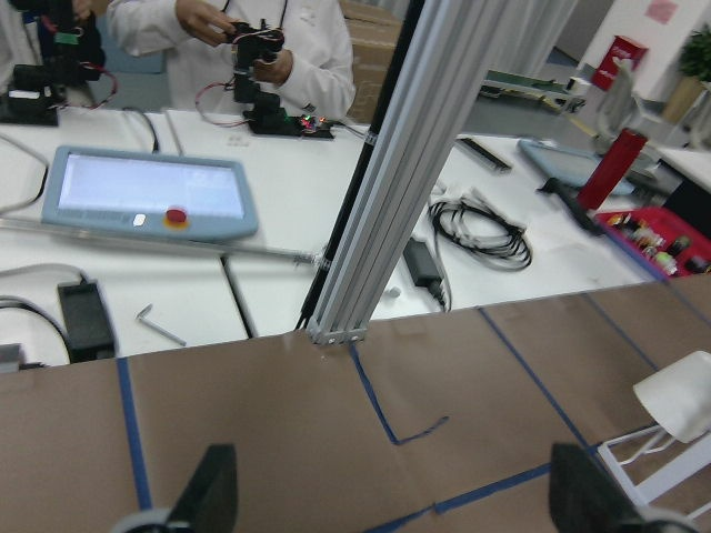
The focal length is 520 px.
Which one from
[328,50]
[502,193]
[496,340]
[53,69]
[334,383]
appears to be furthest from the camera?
[328,50]

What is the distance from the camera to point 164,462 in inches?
18.05

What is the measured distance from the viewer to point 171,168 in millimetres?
858

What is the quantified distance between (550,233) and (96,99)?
1004 millimetres

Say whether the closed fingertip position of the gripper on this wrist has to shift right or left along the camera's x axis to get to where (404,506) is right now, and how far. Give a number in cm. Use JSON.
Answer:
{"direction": "right", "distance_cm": 3.3}

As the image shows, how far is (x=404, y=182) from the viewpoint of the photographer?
466mm

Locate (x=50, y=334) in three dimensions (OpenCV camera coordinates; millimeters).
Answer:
(-348, 75, 582)

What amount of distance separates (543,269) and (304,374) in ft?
2.15

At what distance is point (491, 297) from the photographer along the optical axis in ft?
3.02

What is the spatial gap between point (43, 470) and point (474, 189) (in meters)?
1.00

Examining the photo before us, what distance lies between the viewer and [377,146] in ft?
1.47

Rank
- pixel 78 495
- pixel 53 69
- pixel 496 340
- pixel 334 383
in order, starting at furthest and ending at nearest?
pixel 53 69 → pixel 496 340 → pixel 334 383 → pixel 78 495

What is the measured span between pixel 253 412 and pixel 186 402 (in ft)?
0.22

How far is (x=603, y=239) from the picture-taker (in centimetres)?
121.7

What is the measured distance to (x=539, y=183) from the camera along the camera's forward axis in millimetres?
1365

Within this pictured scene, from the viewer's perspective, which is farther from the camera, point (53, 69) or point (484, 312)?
point (53, 69)

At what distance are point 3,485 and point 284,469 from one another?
0.23 meters

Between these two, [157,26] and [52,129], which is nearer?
[52,129]

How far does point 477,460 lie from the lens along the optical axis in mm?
564

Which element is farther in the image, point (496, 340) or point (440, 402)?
point (496, 340)

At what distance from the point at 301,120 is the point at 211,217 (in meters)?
0.47

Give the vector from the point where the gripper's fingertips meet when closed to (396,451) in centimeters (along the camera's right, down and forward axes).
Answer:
(2.7, 13.4, 38.0)

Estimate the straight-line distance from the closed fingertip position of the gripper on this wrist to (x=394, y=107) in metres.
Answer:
0.32

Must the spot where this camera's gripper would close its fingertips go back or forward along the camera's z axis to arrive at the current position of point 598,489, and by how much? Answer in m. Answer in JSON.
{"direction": "back", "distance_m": 0.041}

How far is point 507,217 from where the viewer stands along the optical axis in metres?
1.17

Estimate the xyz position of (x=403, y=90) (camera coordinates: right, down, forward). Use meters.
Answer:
(0.036, -0.142, 0.411)

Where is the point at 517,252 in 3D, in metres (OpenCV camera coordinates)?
(0.326, -0.033, 1.056)
